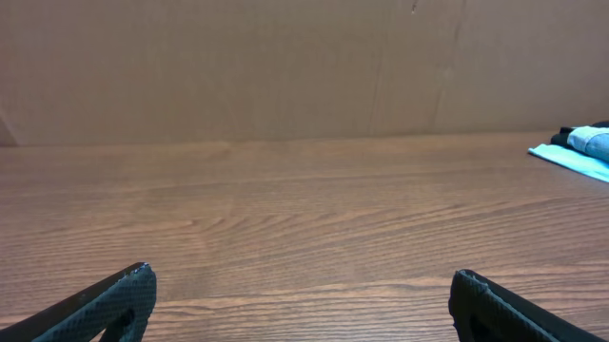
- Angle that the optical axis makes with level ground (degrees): 29
